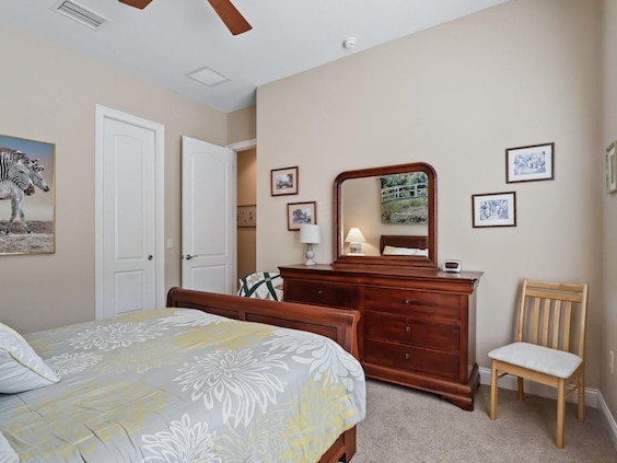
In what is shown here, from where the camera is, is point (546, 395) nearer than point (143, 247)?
Yes

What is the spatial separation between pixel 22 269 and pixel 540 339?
4.02 metres

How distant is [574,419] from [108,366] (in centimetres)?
260

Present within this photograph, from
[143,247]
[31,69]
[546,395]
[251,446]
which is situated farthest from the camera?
[143,247]

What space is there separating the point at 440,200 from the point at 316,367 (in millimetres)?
1943

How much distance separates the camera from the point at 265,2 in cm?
253

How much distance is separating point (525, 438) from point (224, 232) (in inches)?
141

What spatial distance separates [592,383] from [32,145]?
4.62 m

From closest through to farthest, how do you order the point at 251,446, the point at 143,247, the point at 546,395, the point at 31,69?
the point at 251,446, the point at 546,395, the point at 31,69, the point at 143,247

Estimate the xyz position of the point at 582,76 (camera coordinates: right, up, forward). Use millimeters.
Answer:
(1867, 1057, 2302)

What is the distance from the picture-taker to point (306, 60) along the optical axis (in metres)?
3.36

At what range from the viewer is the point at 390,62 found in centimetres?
305

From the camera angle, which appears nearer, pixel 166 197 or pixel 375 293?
pixel 375 293

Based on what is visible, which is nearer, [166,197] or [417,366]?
[417,366]

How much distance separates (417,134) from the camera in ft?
9.54

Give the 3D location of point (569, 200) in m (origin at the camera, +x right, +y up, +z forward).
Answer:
(1.80, 0.21, 2.33)

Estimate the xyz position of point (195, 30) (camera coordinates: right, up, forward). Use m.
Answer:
(-0.95, 1.69, 2.86)

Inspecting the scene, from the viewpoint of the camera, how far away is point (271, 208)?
151 inches

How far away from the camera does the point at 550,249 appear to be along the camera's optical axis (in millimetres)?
2382

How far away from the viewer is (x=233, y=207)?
4.51m

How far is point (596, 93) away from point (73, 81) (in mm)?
4210

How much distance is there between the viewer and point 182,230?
3.94 m

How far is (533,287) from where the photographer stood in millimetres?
2377
